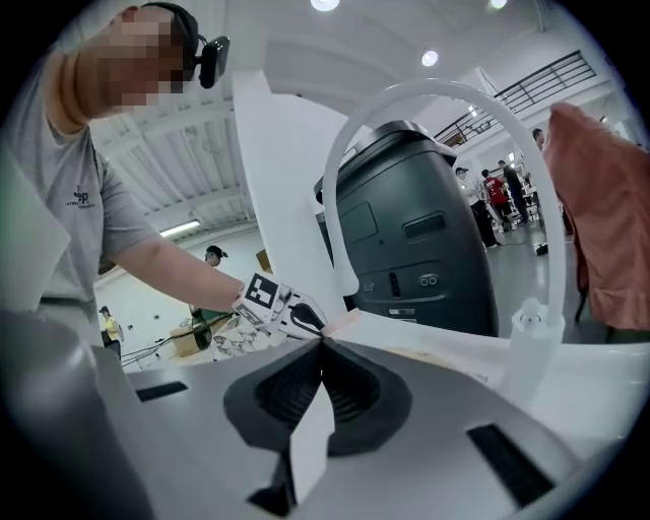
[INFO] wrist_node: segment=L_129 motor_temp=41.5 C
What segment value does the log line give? The log line gives the segment as L_129.
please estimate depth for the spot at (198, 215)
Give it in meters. approx. 2.57 metres
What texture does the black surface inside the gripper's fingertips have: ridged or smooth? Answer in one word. Ridged
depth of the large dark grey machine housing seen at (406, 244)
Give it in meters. approx. 0.44 metres
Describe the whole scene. A person in a light grey T-shirt with a device strapped to their head leans over a white work surface in a large, bright indoor space. A big dark machine and a curved white tube stand on the right, near a reddish cloth. Several other people are standing in the background.
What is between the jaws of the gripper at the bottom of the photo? A thin, flat white piece is between the black jaws.
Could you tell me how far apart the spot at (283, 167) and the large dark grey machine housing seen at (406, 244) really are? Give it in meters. approx. 0.64 metres
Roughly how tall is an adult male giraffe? An adult male giraffe is roughly 5 to 5.5 metres tall.
